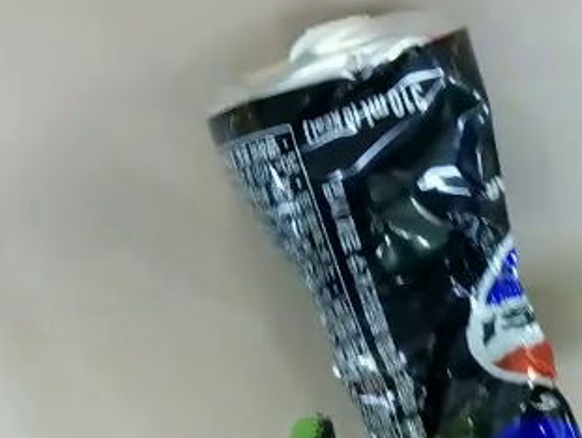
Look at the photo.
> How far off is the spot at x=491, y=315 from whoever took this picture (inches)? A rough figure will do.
5
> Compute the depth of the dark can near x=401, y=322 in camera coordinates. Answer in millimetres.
133
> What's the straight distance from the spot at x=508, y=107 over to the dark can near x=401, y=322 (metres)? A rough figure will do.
0.07
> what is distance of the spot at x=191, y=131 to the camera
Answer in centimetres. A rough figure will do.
18
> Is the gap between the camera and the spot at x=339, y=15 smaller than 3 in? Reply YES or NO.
NO.
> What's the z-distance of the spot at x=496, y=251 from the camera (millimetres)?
131
